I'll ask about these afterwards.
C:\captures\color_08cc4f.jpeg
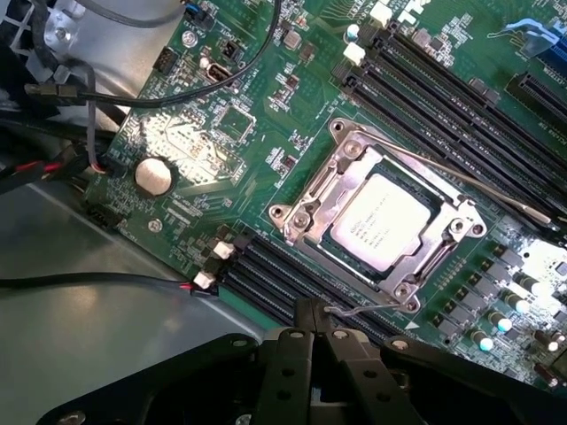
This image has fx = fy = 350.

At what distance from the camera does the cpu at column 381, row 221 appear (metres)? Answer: The camera is 0.183 metres from the cpu at column 381, row 221.
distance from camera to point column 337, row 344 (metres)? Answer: Maybe 0.105 metres.
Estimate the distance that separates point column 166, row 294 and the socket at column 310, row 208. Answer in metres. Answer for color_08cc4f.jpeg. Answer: Roughly 0.092 metres.
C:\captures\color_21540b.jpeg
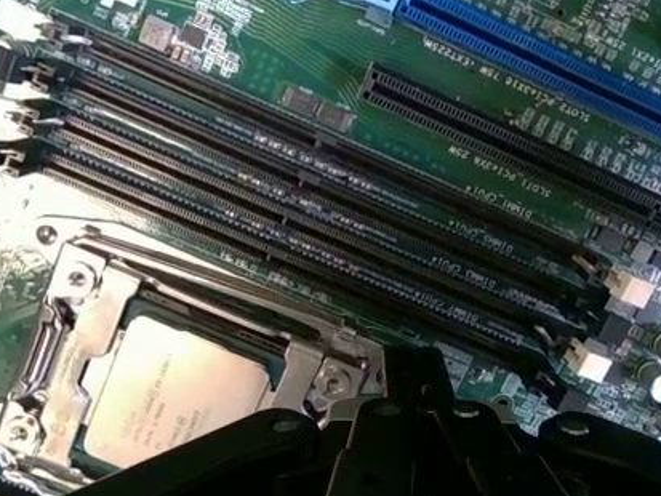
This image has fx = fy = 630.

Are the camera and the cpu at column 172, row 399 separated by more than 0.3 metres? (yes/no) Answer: No
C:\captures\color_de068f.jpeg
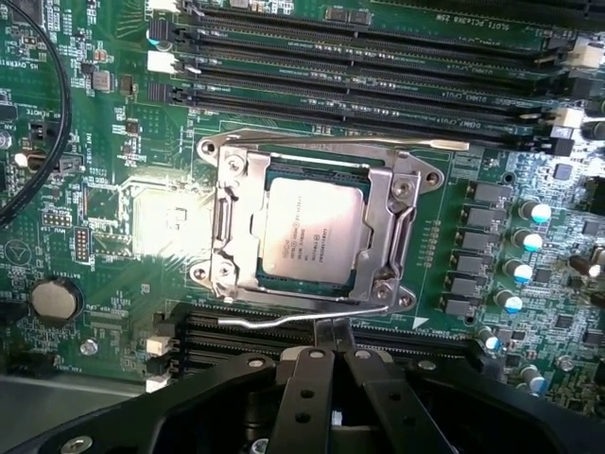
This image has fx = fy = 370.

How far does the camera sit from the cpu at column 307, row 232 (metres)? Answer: 0.153 metres or so.
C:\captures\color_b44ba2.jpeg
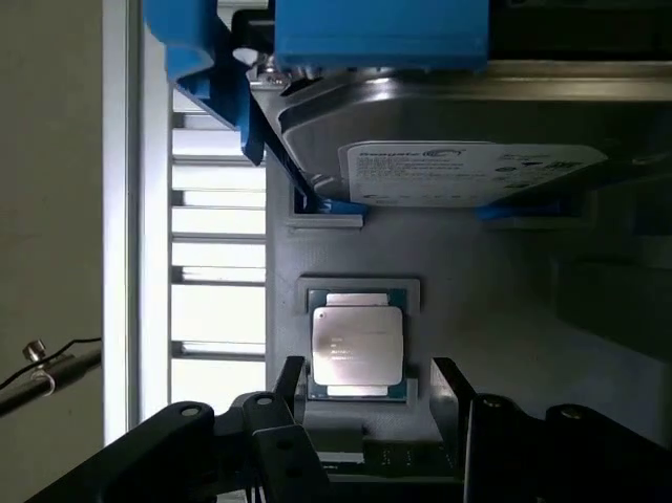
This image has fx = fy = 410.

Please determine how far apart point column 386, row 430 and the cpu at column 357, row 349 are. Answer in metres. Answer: ~0.050 metres
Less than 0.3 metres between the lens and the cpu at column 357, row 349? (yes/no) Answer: Yes
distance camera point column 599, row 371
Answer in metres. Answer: I'd say 0.202 metres.
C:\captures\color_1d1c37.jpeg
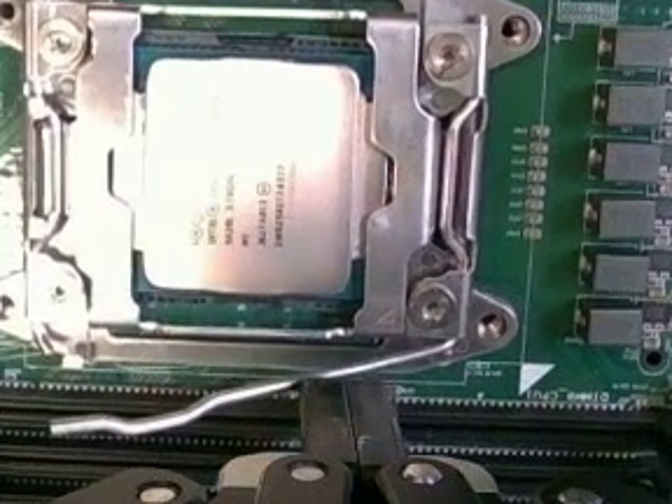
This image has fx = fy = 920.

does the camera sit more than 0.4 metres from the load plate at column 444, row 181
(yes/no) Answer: No
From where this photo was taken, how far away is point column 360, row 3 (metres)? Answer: About 0.161 metres from the camera.
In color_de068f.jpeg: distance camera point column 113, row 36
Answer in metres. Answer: Roughly 0.143 metres from the viewpoint.
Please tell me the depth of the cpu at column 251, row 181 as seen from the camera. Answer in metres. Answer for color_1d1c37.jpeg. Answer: Around 0.161 metres.
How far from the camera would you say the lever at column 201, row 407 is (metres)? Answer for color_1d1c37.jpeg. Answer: The depth is 0.177 metres.
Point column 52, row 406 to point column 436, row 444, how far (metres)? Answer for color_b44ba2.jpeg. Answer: Around 1.242 metres.
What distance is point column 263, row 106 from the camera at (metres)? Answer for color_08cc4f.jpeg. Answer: 0.181 metres or so.
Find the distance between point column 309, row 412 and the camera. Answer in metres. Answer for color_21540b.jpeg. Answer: It's about 0.166 metres away.
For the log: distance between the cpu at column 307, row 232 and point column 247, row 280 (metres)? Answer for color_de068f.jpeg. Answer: Close to 0.034 metres.
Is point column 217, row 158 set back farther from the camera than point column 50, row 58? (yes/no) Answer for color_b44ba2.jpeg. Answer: No
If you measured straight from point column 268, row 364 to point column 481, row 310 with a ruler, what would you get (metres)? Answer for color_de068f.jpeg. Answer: About 0.112 metres, straight-line.
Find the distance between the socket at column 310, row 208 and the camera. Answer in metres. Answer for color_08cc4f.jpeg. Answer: Depth: 0.187 metres.
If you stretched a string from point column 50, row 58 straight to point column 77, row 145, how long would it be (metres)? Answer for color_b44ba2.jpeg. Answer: 0.237 metres or so.
